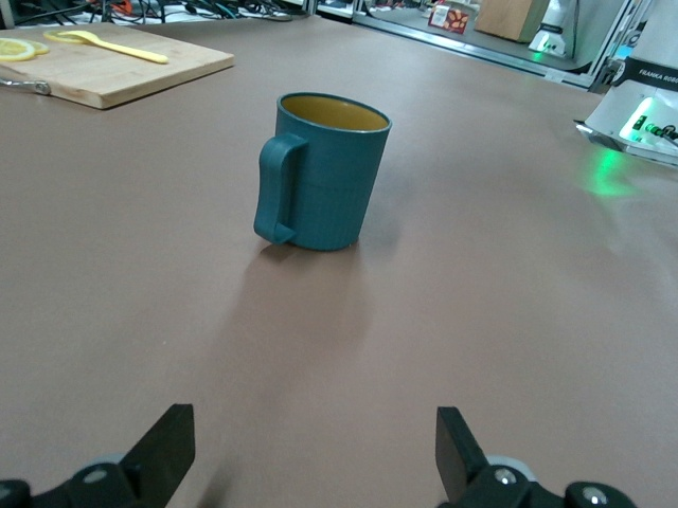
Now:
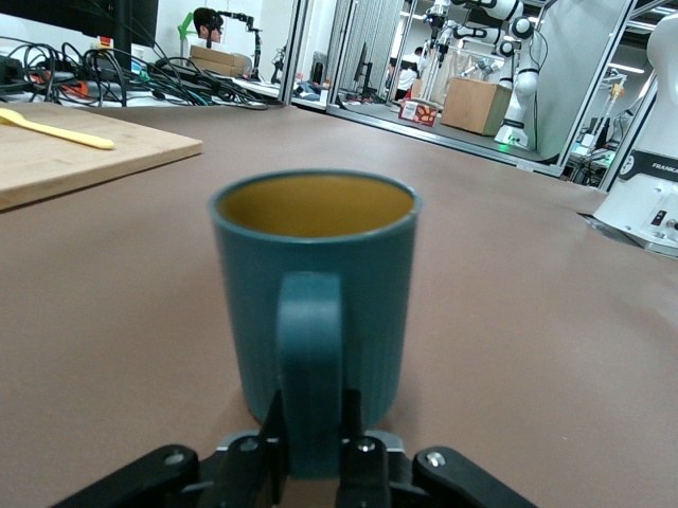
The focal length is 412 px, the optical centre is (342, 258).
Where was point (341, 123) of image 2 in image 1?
[365, 33]
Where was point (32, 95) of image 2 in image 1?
[91, 15]
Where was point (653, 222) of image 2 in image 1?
[633, 127]
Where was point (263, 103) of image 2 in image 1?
[287, 13]
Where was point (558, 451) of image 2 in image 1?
[449, 247]
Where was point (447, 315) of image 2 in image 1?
[407, 182]
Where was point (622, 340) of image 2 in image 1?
[539, 205]
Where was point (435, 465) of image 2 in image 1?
on the gripper
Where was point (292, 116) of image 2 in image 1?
[316, 27]
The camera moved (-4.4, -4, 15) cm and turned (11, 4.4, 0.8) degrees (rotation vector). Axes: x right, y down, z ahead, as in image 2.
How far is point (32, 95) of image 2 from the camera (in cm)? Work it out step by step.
Match in image 1: (91, 15)
Lens distortion: small
Corrected for the turn = (91, 15) rotated by (-11, -4.4, -0.8) degrees = (68, 106)
Parallax in x = 68 − 32 = 36 px
Pixels from centre = 68 − 342 = -274 px
Depth = (focal length × move right − pixels from centre × move ahead) / parallax = (412 × (-4.4) − (-274) × 15) / 36 = (-1812.8 − (-4110)) / 36 = 2297.2 / 36 = 63.8 cm
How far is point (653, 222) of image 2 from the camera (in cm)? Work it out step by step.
Match in image 1: (633, 127)
Lens distortion: small
Corrected for the turn = (633, 127) rotated by (-11, -4.4, -0.8) degrees = (576, 211)
Parallax in x = 576 − 653 = -77 px
Pixels from centre = 576 − 342 = 234 px
Depth = (focal length × move right − pixels from centre × move ahead) / parallax = (412 × (-4.4) − 234 × 15) / (-77) = (-1812.8 − 3510) / (-77) = -5322.8 / (-77) = 69.1 cm
